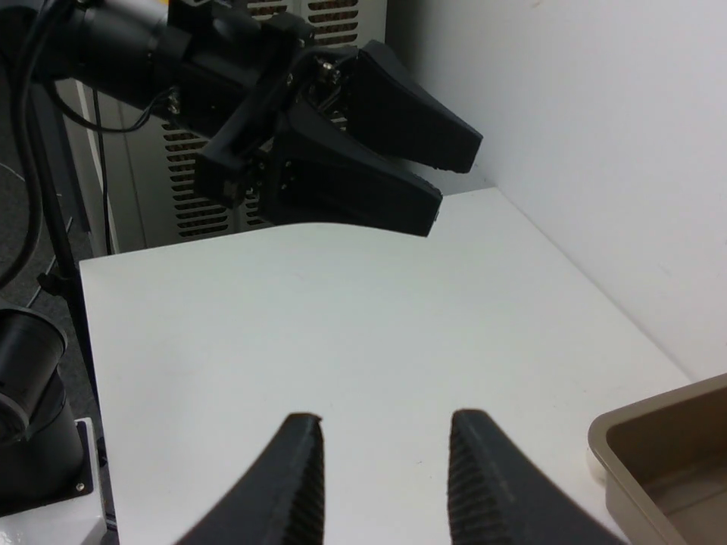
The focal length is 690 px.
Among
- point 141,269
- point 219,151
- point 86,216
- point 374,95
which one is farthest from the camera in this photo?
point 86,216

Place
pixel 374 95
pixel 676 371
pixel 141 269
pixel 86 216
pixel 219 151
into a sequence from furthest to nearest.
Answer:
pixel 86 216, pixel 141 269, pixel 676 371, pixel 374 95, pixel 219 151

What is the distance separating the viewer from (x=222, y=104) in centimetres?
31.3

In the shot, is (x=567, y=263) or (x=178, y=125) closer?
(x=178, y=125)

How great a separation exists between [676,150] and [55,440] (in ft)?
2.171

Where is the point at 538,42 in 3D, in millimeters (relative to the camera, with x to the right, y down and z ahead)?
(227, -300, 901)

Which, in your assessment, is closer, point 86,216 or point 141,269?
point 141,269

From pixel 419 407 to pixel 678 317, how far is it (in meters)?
0.312

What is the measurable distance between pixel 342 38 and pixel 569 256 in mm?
468

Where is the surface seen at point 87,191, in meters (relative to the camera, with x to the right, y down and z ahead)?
(-0.416, -0.123, 1.045)

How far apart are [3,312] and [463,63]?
781 millimetres

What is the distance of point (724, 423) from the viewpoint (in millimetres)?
660

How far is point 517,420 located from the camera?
706mm

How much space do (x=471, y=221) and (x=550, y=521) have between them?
3.025 feet

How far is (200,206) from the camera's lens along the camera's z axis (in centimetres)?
111.1

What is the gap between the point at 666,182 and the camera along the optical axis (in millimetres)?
747

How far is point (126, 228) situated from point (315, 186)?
869 millimetres

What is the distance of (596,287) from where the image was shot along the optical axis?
2.901ft

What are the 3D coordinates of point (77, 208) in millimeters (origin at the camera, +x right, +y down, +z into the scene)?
(-452, -101, 1096)

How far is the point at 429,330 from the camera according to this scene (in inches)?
31.72

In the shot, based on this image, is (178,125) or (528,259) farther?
(528,259)

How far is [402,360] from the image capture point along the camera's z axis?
0.765m

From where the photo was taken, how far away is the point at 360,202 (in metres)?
0.296
